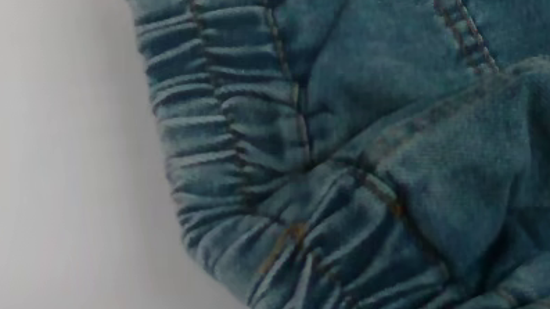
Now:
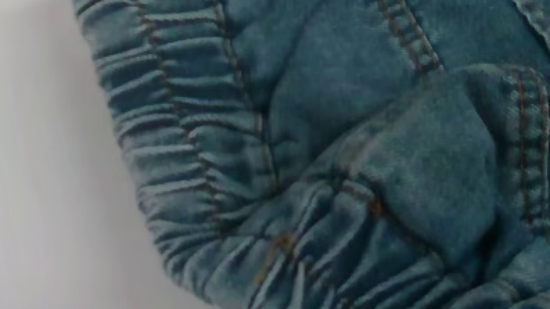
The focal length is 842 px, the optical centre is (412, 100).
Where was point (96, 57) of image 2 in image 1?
[137, 23]
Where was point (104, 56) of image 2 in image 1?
[145, 22]
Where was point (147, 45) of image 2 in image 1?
[188, 12]
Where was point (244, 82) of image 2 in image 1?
[284, 52]
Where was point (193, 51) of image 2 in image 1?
[235, 18]
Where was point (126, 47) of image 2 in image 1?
[168, 15]
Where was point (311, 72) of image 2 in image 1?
[353, 46]
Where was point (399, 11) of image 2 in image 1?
out of view
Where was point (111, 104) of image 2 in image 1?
[148, 72]
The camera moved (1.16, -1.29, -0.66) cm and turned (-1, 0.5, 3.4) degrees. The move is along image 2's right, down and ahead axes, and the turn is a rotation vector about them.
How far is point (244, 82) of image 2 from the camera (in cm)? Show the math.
In image 1: (284, 52)
Lens distortion: small
With the camera's turn undone = (284, 52) rotated by (1, -0.5, -3.4) degrees = (273, 45)
Disparity in y = 45 − 82 = -37 px
Pixels from centre = 45 − 100 = -55 px
Depth = (focal length × move down − pixels from centre × move ahead) ÷ disparity = (842 × (-1.29) − (-55) × (-0.66)) ÷ (-37) = (-1086.18 − 36.3) ÷ (-37) = -1122.48 ÷ (-37) = 30.3 cm
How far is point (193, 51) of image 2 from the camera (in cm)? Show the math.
In image 1: (235, 18)
Lens distortion: small
With the camera's turn undone = (235, 18) rotated by (1, -0.5, -3.4) degrees = (222, 14)
Disparity in y = 14 − 51 = -37 px
Pixels from centre = 14 − 100 = -86 px
Depth = (focal length × move down − pixels from centre × move ahead) ÷ disparity = (842 × (-1.29) − (-86) × (-0.66)) ÷ (-37) = (-1086.18 − 56.76) ÷ (-37) = -1142.94 ÷ (-37) = 30.9 cm
